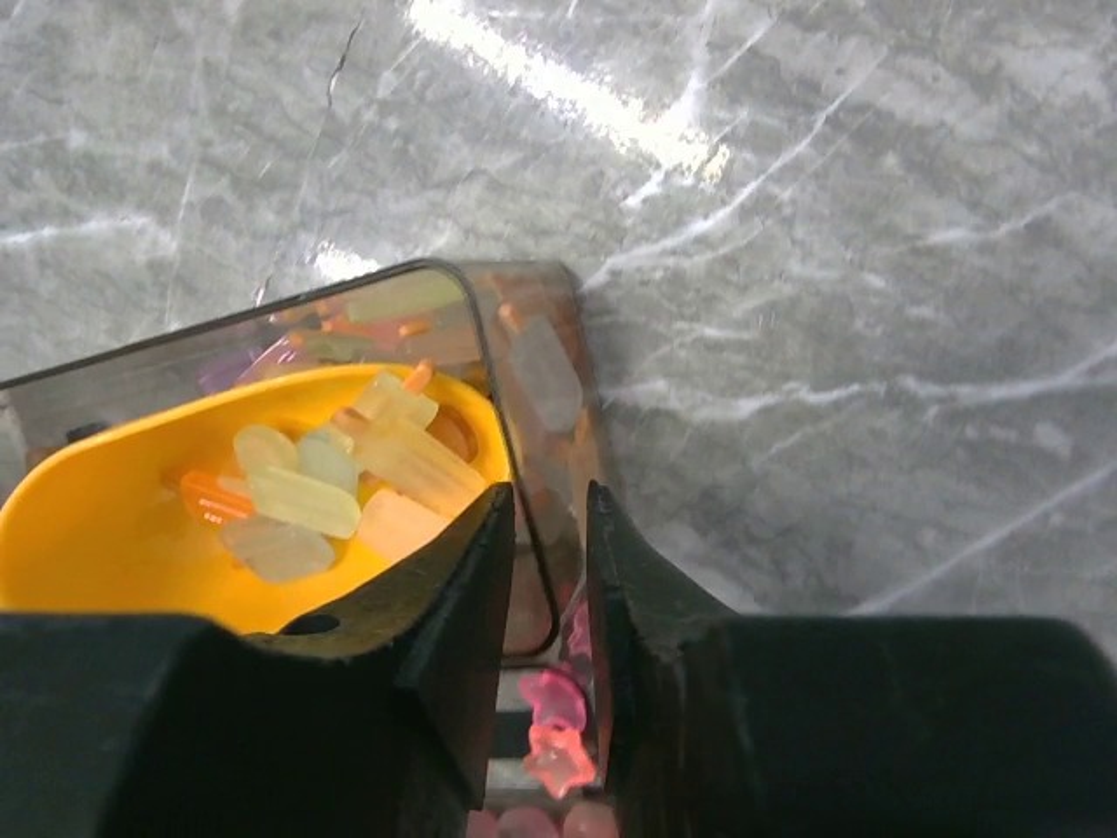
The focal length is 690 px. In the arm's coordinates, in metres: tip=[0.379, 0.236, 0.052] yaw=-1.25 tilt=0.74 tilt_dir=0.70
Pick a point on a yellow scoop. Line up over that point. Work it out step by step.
Yellow scoop: pixel (98, 540)
Going straight down, the gripper lands at: (591, 464)
Offset right in the image ~ -0.107 m
Offset up in the image ~ -0.014 m
Image right, in the arm's axes = (cos(yaw), sin(yaw)) = (cos(-1.25), sin(-1.25)) = (0.315, -0.949)
Image up, in the arm's axes = (-sin(yaw), cos(yaw)) = (0.949, 0.315)
Move = offset right * image right + offset up * image up = -0.107 * (0.315, -0.949) + (-0.014) * (0.949, 0.315) = (-0.047, 0.097) m
Target = tip + move = (0.379, 0.236) + (-0.047, 0.097) = (0.332, 0.333) m
Distance to move = sqrt((-0.047)**2 + 0.097**2) = 0.108 m
Lined up before the move (within 0.02 m)? 0.108 >= 0.02, so no
